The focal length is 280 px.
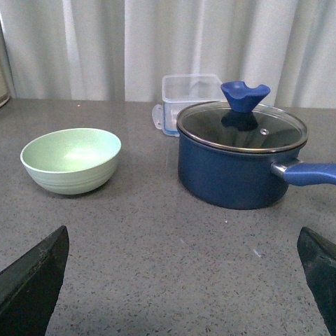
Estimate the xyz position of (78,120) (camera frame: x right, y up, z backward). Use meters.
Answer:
(-0.203, 0.107, -0.620)

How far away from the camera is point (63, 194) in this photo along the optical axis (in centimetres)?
35.5

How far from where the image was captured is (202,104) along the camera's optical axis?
0.434 m

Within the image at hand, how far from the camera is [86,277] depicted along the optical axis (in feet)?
0.858

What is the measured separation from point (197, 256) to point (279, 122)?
0.692ft

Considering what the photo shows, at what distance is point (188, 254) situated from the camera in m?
0.291

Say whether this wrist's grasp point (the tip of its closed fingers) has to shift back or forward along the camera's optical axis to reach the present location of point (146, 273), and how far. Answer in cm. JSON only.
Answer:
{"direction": "forward", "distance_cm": 16.7}

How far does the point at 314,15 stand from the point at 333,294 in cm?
73.2

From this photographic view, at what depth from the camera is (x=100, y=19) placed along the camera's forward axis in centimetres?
65.0

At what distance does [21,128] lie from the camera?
1.896 ft

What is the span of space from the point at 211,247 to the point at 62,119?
480mm

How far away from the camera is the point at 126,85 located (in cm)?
72.4

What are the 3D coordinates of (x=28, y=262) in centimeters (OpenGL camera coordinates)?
(-3.9, -2.7, -7.6)

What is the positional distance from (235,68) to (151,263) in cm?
58.4

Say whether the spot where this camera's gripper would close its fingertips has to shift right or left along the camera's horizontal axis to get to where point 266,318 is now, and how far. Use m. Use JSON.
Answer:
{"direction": "right", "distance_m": 0.079}

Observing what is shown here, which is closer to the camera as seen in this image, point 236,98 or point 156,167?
point 236,98

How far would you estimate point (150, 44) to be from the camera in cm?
67.0

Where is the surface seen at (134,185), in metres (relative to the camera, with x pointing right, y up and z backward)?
(-0.049, -0.026, -0.399)

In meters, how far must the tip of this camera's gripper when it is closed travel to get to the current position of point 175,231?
0.226

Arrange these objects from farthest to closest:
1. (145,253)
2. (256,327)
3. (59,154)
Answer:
(59,154) > (145,253) > (256,327)

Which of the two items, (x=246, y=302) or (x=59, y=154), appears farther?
(x=59, y=154)

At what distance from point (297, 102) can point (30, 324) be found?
2.633ft

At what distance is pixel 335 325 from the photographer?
3.33 inches

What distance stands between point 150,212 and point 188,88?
18.06 inches

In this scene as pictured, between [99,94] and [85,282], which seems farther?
[99,94]

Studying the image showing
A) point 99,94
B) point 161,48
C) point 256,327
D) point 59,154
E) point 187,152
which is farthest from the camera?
point 99,94

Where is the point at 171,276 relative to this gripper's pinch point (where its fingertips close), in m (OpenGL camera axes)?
(0.000, -0.081, -0.165)
